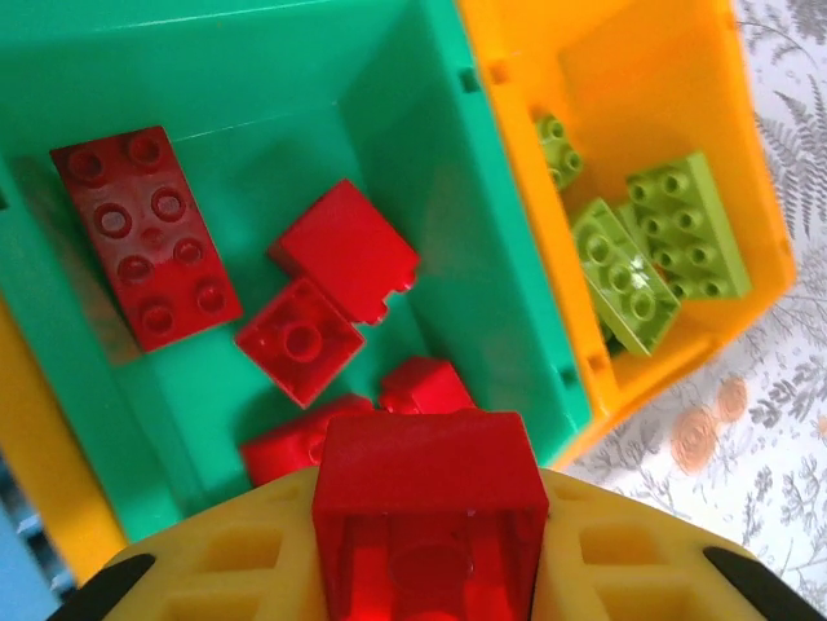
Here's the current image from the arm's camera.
1. Jaw opening for the light green lego at [681, 220]? Answer in cm.
Roughly 3.5 cm.
2. Taking depth into account, what's the distance between the orange bin at [641, 78] and the light green lego at [681, 220]? Answer in cm.
Roughly 6.3 cm.
3. How long is the light green lego at [681, 220] at its longest point? Answer in cm.
Roughly 5.9 cm.
4. What depth would a depth sensor at the camera report for the orange bin at [641, 78]? Answer in cm.
Roughly 21.0 cm.
